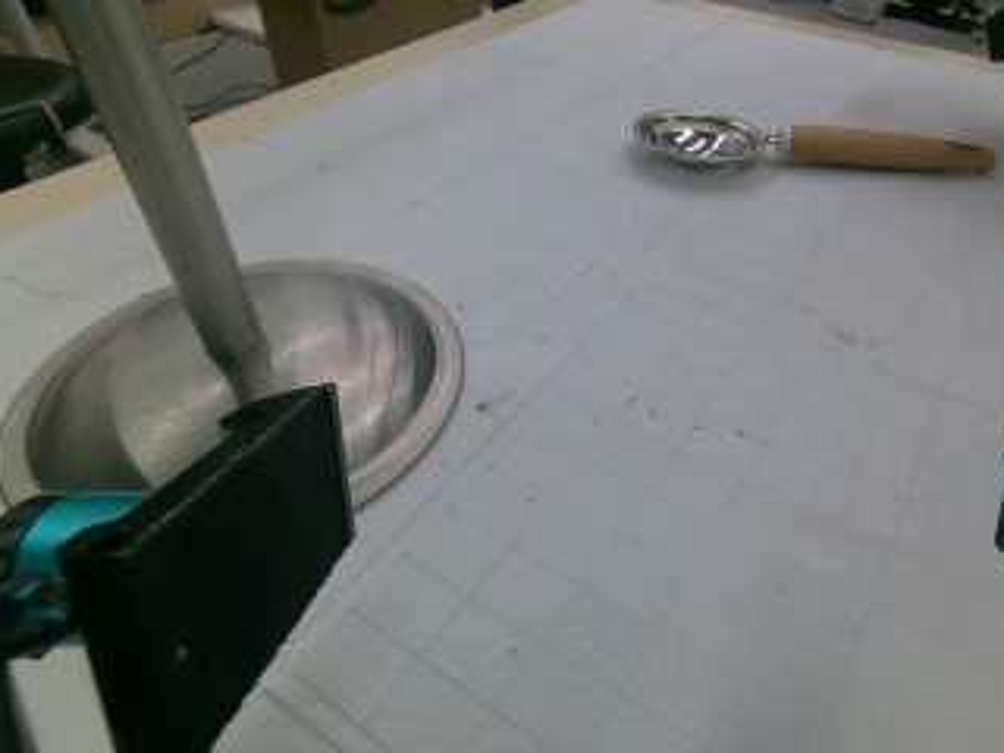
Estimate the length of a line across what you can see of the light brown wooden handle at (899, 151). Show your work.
Actual size ~ 12.7 cm
Opposite edges: (779, 141), (995, 160)
Size in pixels = sqrt((995 - 779)**2 + (160 - 141)**2) = 217 px
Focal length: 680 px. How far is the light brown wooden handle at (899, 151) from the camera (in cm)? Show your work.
Distance from the camera = focal length * actual size / size in pixels = 680 * 12.7 / 217 = 39.8 cm
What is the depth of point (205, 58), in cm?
225.3
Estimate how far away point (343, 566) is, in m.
0.190
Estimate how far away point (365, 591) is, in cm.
18.4
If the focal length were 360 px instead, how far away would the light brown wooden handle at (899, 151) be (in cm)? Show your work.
Distance from the camera = focal length * actual size / size in pixels = 360 * 12.7 / 217 = 21.1 cm
